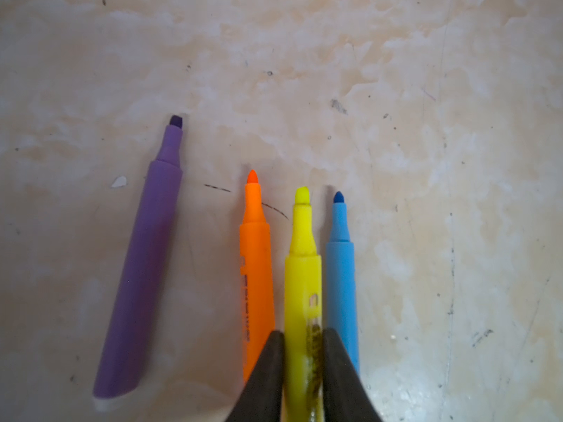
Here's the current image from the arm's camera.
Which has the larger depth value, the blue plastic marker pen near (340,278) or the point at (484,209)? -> That would be the point at (484,209).
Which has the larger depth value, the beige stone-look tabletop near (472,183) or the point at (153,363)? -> That would be the beige stone-look tabletop near (472,183).
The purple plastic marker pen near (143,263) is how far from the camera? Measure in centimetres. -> Approximately 10.8 cm.
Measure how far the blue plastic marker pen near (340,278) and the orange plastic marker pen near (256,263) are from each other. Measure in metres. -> approx 0.042 m
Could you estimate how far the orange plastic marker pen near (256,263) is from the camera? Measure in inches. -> Maybe 4.4 in.
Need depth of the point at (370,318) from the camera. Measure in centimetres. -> About 12.4 cm.
